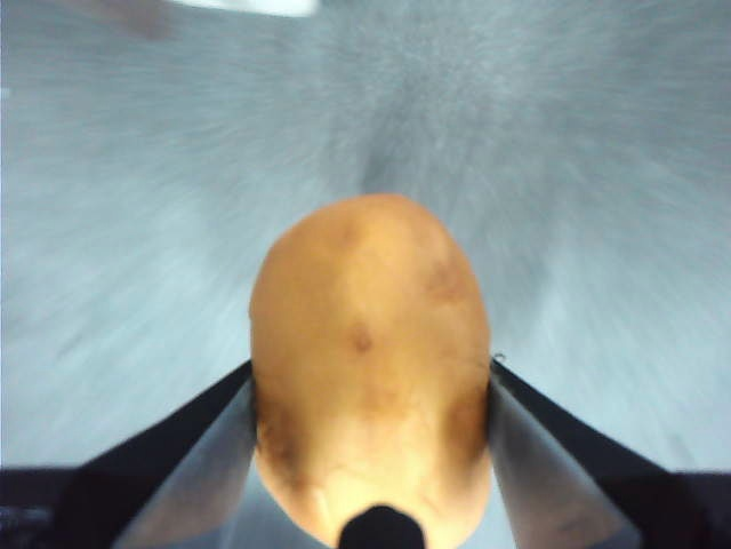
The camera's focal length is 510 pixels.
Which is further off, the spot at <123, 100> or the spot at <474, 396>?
spot at <123, 100>
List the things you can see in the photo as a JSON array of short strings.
["potato", "gripper fingers", "grey surface", "blurry white object at the top edge", "blurry brownish object at the top left"]
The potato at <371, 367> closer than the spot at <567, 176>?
yes
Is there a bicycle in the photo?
No, there is no bicycle in view.
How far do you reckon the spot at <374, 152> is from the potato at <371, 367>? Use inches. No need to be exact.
4
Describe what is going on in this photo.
A yellowish-brown potato with a few dark blemishes sits between the two fingers of a gripper. Behind it is a blurry, streaked grey surface. Part of something white and something brownish can be seen out of focus near the top left.
